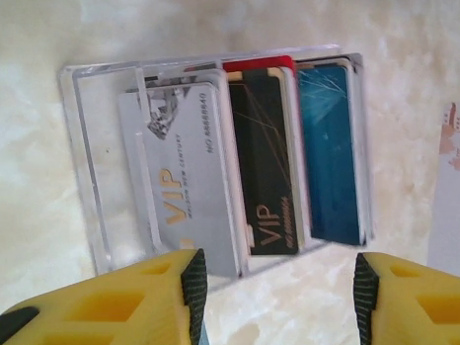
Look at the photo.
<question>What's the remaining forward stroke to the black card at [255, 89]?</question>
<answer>approximately 3.6 inches</answer>
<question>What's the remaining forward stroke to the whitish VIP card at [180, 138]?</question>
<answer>approximately 3.2 inches</answer>
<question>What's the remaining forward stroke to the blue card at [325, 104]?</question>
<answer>approximately 3.7 inches</answer>
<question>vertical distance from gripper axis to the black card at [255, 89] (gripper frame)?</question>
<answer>up: 0.5 inches</answer>
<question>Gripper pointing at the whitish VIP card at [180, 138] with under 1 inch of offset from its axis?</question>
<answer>no</answer>
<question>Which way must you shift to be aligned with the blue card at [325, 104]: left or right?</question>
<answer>right</answer>
